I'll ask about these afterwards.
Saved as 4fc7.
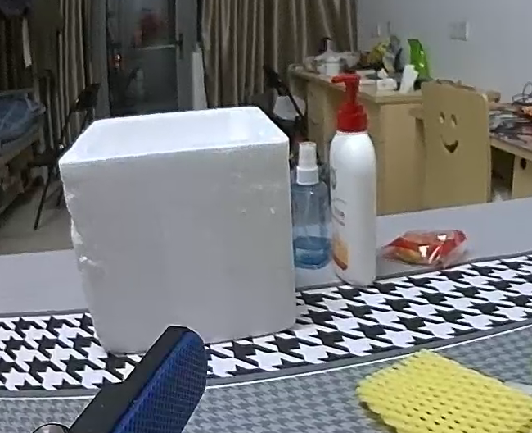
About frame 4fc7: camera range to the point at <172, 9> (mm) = 3706
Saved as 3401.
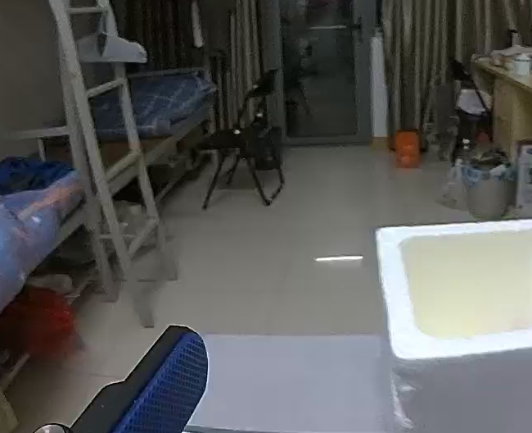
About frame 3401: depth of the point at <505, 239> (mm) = 398
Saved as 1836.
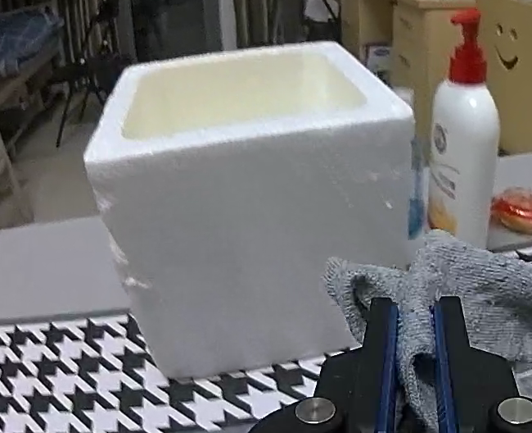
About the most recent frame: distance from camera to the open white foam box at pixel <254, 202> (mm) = 257
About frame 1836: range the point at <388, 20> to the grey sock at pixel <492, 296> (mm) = 2578
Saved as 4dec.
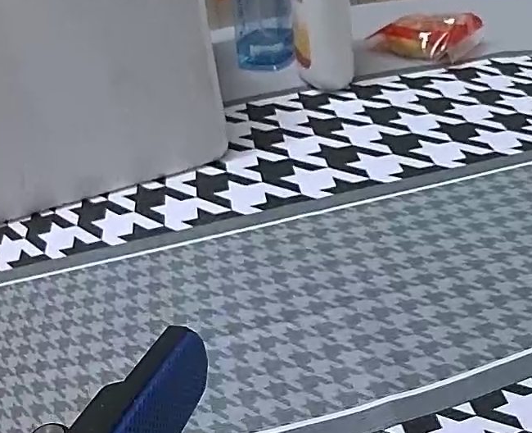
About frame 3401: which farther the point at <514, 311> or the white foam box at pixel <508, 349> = point at <514, 311>
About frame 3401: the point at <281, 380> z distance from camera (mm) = 497
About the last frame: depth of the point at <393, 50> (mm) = 356
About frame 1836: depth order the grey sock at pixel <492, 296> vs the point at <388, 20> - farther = point at <388, 20>
